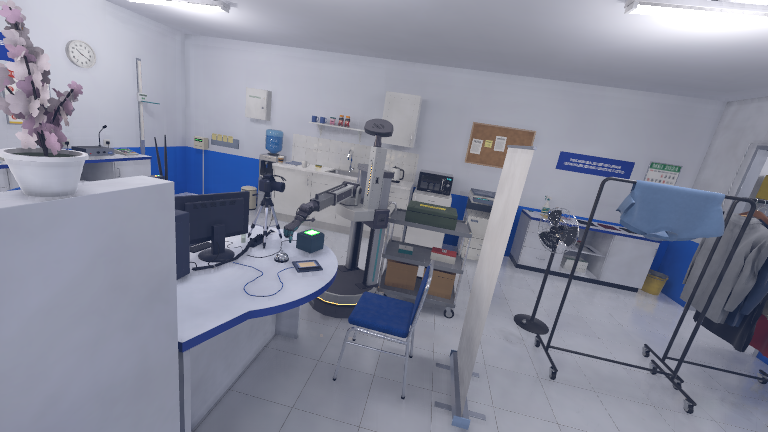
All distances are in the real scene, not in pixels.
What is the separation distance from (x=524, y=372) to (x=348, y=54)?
4.604 metres

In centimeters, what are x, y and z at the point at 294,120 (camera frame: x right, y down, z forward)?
(-146.1, -155.9, 507.6)

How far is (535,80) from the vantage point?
14.260ft

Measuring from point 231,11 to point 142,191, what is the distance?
3.617 m

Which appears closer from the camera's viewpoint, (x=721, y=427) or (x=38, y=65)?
(x=38, y=65)

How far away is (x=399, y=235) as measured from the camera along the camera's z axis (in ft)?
15.115

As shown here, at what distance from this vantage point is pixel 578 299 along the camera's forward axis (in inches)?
150.81

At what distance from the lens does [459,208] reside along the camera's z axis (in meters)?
4.941

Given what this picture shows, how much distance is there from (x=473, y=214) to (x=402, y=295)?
6.512ft

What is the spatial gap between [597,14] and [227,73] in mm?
5068

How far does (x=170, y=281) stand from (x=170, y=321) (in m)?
0.152

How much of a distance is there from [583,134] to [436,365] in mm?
3921

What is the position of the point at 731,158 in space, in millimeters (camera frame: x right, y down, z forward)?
(4266, -706, 3818)

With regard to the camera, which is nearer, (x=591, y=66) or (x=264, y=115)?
(x=591, y=66)

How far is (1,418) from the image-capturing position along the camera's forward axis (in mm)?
659

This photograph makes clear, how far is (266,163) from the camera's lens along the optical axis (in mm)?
5031

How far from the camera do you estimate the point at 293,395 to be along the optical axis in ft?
6.191

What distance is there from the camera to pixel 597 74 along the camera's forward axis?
372.5 centimetres

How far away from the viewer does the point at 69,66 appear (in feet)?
11.922

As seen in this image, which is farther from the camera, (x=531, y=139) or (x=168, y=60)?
(x=168, y=60)

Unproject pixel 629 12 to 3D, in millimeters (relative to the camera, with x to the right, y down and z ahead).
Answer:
(1573, -1304, 1993)

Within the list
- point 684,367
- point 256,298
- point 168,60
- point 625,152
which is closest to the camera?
point 256,298

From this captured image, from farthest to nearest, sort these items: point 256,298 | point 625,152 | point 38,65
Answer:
point 625,152 → point 256,298 → point 38,65
